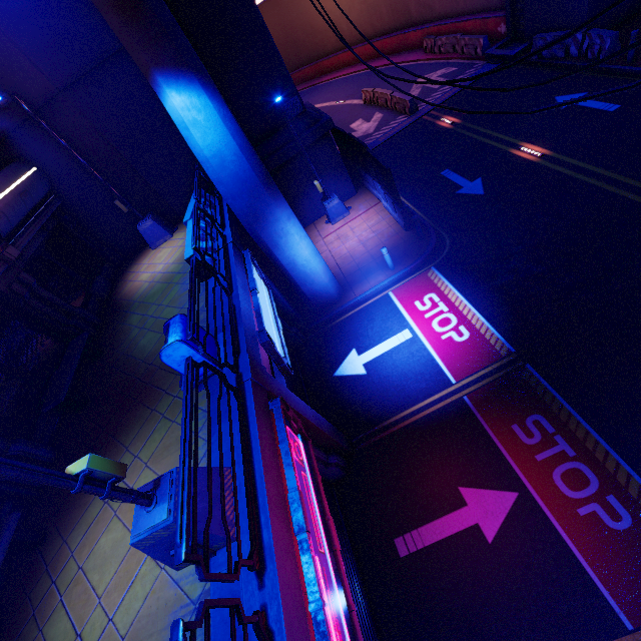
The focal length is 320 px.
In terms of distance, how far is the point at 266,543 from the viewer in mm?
3916

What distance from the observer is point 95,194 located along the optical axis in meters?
12.7

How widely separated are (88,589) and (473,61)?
2864 centimetres

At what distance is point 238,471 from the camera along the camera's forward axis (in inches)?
185

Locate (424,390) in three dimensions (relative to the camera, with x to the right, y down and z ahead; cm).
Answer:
(298, 200, 920)

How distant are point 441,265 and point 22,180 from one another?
14.6m

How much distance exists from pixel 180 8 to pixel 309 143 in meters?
6.21

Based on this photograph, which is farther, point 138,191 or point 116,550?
point 138,191

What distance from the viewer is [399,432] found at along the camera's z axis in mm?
8836

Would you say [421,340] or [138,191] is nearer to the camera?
[421,340]

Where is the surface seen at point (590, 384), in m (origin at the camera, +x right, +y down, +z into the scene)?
(6.26, 1.48, 7.44)

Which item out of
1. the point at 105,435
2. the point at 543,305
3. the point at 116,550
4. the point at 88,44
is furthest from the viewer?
the point at 88,44

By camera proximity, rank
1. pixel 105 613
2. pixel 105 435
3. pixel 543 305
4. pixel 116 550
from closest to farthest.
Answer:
1. pixel 105 613
2. pixel 116 550
3. pixel 105 435
4. pixel 543 305

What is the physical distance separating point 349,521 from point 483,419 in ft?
14.0

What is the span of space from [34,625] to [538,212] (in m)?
16.0

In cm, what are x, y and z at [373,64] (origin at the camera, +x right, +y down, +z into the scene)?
(472, -2296, 2875)

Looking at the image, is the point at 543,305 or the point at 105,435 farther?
the point at 543,305

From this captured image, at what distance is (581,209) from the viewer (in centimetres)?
1025

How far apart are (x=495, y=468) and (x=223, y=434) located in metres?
6.11

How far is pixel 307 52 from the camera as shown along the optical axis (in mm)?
34281

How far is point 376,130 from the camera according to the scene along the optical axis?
20.8 meters

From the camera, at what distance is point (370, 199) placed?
52.4 feet

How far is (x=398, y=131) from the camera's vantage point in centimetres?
1908
